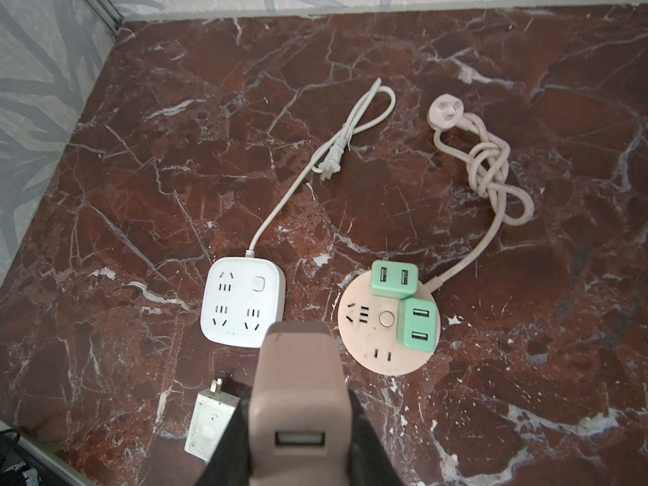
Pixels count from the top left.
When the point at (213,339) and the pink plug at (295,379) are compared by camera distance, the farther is the point at (213,339).
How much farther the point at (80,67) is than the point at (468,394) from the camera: 257 mm.
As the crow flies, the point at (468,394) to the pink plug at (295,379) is 286 mm.
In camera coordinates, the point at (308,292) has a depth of 339 mm.
